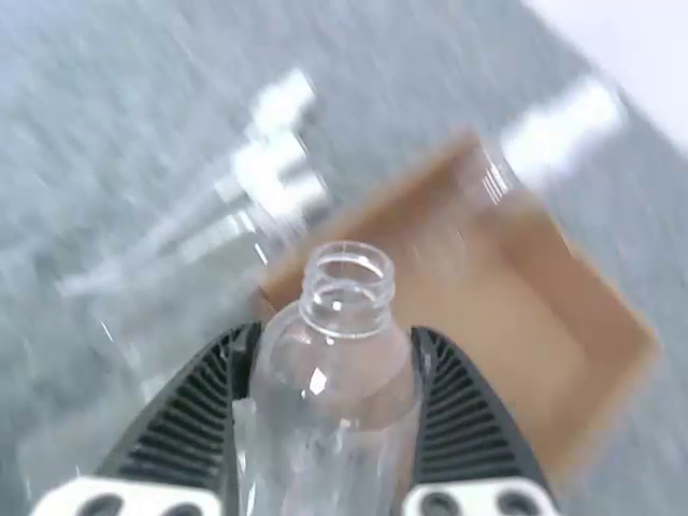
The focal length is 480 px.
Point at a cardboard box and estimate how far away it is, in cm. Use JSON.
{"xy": [550, 335], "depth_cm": 31.9}
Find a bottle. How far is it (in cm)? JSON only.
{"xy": [335, 387], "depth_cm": 11.3}
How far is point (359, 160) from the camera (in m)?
0.33
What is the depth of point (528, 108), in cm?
40.0
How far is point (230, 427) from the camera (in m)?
0.09
